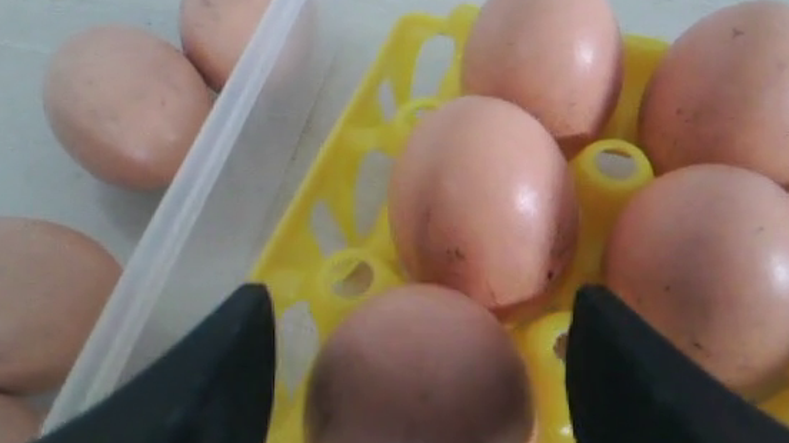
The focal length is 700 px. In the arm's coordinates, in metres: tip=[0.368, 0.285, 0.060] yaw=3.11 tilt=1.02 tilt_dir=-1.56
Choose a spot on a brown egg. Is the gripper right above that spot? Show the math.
Brown egg: at (419, 403)
Going straight down, the gripper lands at: (424, 332)
Offset right in the image ≈ -0.001 m
Offset up in the image ≈ -0.014 m
Image right, in the arm's axes = (cos(yaw), sin(yaw)) = (cos(3.11), sin(3.11)) = (-1.000, 0.032)
Image up, in the arm's axes = (-sin(yaw), cos(yaw)) = (-0.032, -1.000)
Move = offset right × image right + offset up × image up = -0.001 × (-1.000, 0.032) + (-0.014) × (-0.032, -1.000) = (0.001, 0.014) m
Goal = tip + move = (0.368, 0.285) + (0.001, 0.014) = (0.369, 0.299) m
Length of the move = √(0.001² + 0.014²) = 0.014 m
Lined up (within 0.02 m)? 0.014 < 0.02, so yes
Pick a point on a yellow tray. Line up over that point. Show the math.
Yellow tray: at (350, 276)
Going straight down, the gripper lands at: (424, 332)
Offset right in the image ≈ -0.017 m
Offset up in the image ≈ 0.020 m
Image right, in the arm's axes = (cos(yaw), sin(yaw)) = (cos(3.11), sin(3.11)) = (-1.000, 0.032)
Image up, in the arm's axes = (-sin(yaw), cos(yaw)) = (-0.032, -1.000)
Move = offset right × image right + offset up × image up = -0.017 × (-1.000, 0.032) + 0.020 × (-0.032, -1.000) = (0.016, -0.021) m
Goal = tip + move = (0.368, 0.285) + (0.016, -0.021) = (0.384, 0.264) m
Length of the move = √(0.016² + (-0.021)²) = 0.026 m
Lined up before the move (within 0.02 m)? 0.026 ≥ 0.02, so no
